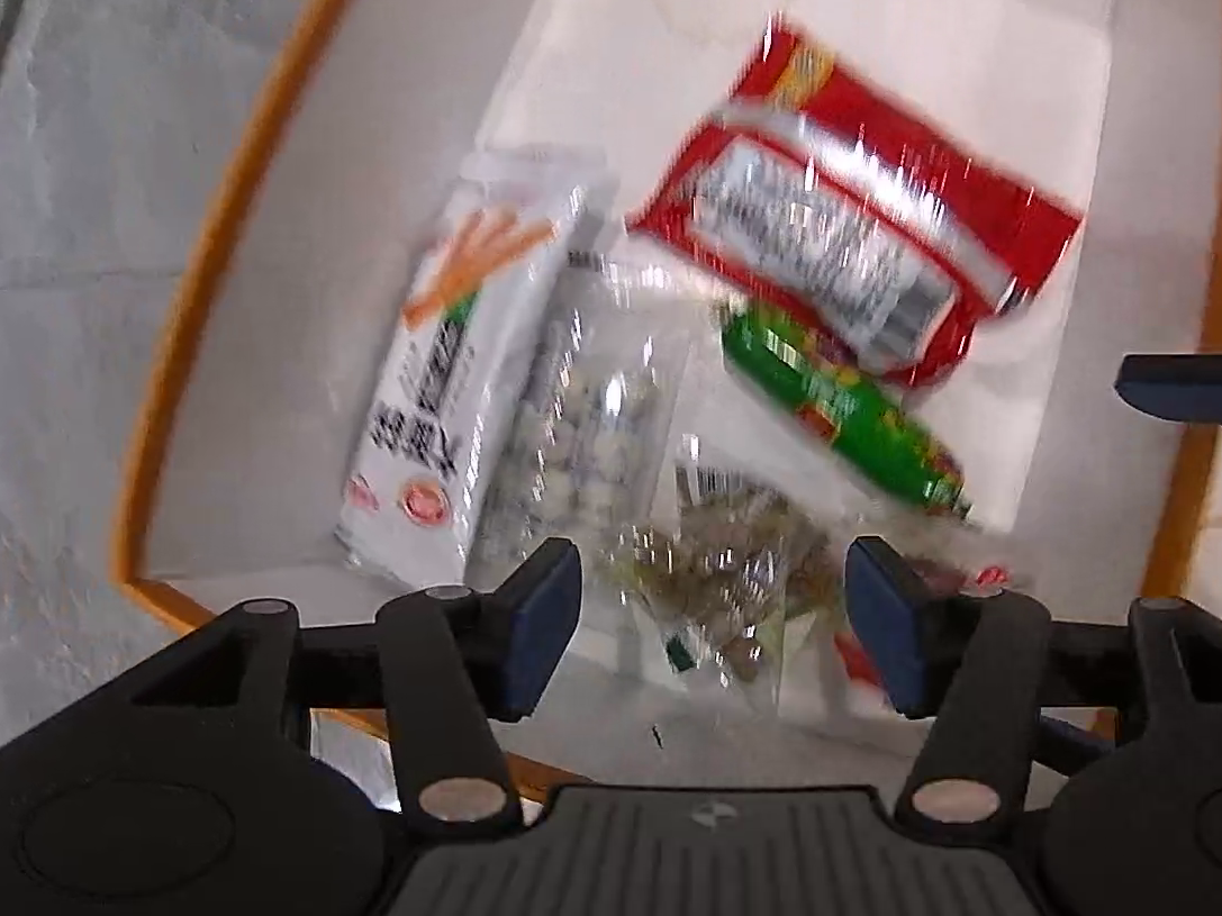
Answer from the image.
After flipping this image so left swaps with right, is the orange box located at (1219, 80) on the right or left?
left
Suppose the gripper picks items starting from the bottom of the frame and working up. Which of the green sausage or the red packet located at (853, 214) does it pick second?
the red packet
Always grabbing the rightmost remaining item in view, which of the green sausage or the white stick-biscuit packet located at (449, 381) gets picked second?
the white stick-biscuit packet
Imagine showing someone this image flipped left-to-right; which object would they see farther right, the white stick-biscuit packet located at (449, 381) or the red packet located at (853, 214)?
the white stick-biscuit packet
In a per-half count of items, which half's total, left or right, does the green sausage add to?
right
